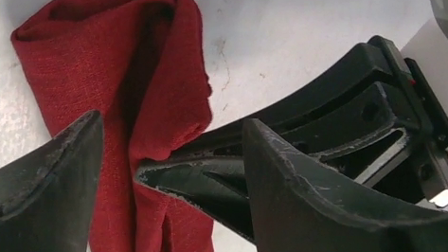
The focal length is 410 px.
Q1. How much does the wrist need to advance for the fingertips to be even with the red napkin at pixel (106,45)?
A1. Approximately 4.7 cm.

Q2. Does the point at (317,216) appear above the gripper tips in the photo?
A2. No.

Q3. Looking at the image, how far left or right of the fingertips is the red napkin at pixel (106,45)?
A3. Just about 3.0 cm left.

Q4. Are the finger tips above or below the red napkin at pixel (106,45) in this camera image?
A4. In the camera image, the finger tips are below the red napkin at pixel (106,45).

